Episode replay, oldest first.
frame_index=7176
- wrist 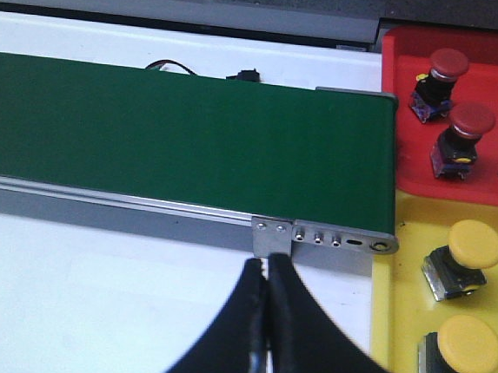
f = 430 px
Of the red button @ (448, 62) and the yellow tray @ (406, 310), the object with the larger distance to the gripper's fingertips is the red button.
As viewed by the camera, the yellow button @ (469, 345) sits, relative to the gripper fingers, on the right.
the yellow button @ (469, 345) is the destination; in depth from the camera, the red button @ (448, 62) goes closer
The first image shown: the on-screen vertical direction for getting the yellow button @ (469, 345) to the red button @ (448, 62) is up
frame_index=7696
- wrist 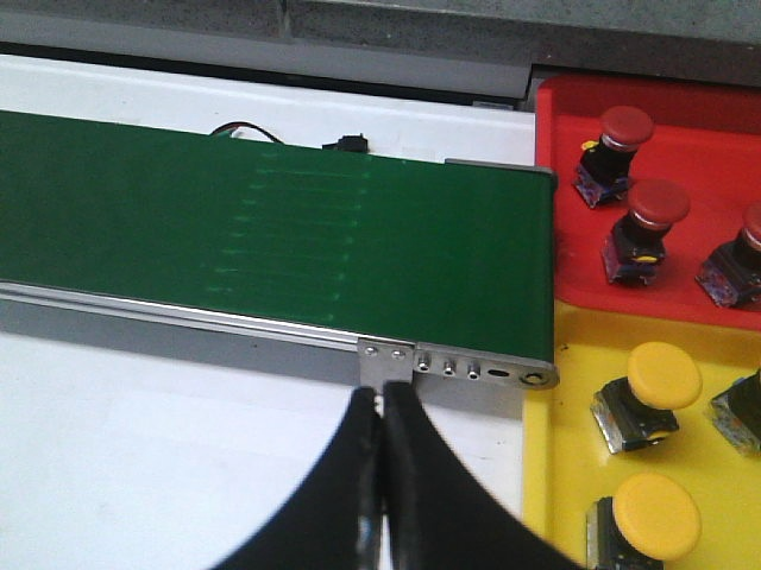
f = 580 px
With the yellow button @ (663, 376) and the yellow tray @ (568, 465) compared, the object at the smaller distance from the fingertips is the yellow button.
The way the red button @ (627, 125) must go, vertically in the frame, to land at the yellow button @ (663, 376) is down.
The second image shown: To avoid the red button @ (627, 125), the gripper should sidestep left.
